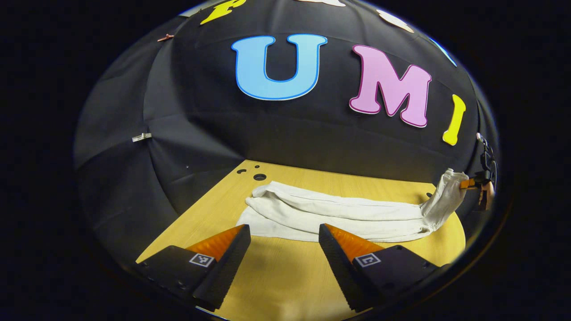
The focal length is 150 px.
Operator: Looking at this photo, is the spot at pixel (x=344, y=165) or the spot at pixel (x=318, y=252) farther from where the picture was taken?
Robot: spot at pixel (x=344, y=165)
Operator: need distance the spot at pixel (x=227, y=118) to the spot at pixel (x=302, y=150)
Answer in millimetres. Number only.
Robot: 354
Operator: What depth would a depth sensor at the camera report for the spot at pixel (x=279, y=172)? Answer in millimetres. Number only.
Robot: 646
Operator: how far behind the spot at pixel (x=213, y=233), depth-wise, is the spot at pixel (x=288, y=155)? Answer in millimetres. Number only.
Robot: 322
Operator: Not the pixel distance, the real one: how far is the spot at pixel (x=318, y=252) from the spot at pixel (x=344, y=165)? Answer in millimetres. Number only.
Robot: 431
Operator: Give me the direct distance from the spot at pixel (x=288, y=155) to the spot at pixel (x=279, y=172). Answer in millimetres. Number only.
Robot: 96
